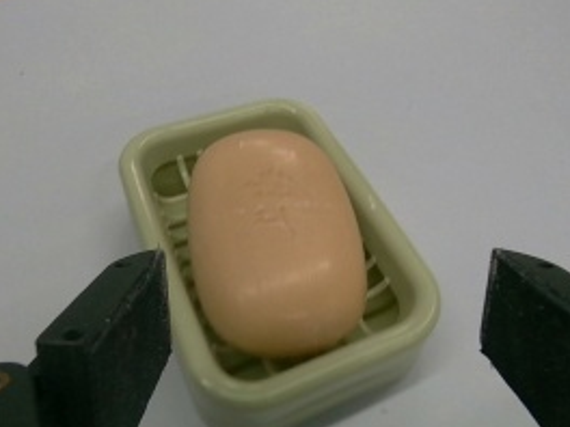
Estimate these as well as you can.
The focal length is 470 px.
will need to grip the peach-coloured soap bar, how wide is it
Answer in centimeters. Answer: 5.5
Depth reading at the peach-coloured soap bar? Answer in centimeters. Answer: 14.2
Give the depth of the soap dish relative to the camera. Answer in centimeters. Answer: 13.1
